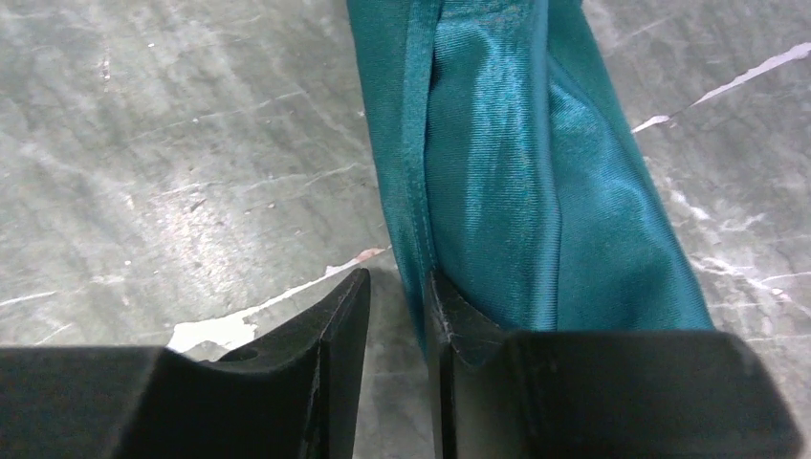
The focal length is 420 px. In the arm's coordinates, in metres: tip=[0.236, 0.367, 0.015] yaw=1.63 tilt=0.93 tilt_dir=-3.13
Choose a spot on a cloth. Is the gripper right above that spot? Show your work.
Cloth: at (522, 206)
Where the gripper would land: (397, 279)
Offset right in the picture ≈ 0.035 m
Offset up in the picture ≈ 0.023 m
Picture right, in the arm's axes = (cos(yaw), sin(yaw)) = (cos(1.63), sin(1.63)) = (-0.059, 0.998)
Picture up, in the arm's axes = (-sin(yaw), cos(yaw)) = (-0.998, -0.059)
Move = offset right × picture right + offset up × picture up = 0.035 × (-0.059, 0.998) + 0.023 × (-0.998, -0.059) = (-0.025, 0.034) m
New position = tip + move = (0.236, 0.367) + (-0.025, 0.034) = (0.211, 0.401) m
Length of the move = √((-0.025)² + 0.034²) = 0.042 m
Lined up (within 0.02 m)? 0.042 ≥ 0.02, so no
